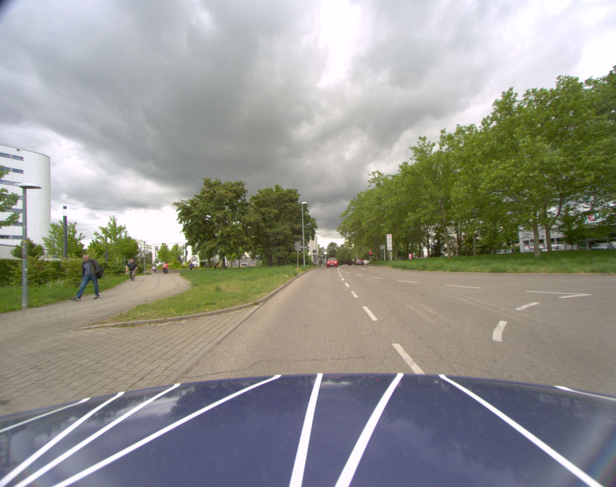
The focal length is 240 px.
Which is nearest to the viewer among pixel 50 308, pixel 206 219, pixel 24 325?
pixel 24 325

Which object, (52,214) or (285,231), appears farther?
(52,214)

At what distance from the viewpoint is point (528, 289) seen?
9281 mm

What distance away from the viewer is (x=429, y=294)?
9.03 meters

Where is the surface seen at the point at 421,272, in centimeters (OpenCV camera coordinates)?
(886, 222, 1797)

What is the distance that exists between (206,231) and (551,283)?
27363mm

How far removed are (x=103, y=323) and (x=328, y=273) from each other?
54.4 ft

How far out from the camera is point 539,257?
18.2m

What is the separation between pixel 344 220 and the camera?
46.5 metres

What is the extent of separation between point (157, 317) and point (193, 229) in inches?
786

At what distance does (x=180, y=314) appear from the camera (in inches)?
252

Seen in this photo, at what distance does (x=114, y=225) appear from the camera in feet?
90.7

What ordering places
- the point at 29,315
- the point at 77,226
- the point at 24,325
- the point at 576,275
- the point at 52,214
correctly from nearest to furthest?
the point at 24,325 < the point at 29,315 < the point at 576,275 < the point at 77,226 < the point at 52,214

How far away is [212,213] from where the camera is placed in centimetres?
2275

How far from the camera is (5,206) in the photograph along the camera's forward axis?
9075 millimetres

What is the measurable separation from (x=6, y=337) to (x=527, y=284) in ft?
57.8

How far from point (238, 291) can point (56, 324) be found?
18.0 feet

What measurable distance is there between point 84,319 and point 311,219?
100ft

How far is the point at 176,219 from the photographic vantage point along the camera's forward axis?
2313cm

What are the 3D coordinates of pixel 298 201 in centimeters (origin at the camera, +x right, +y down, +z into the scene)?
(-116, -553, 3182)

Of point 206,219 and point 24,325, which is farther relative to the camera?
point 206,219

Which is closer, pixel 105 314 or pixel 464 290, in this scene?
pixel 105 314

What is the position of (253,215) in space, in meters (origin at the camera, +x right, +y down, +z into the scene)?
(-5.54, -2.85, 25.19)
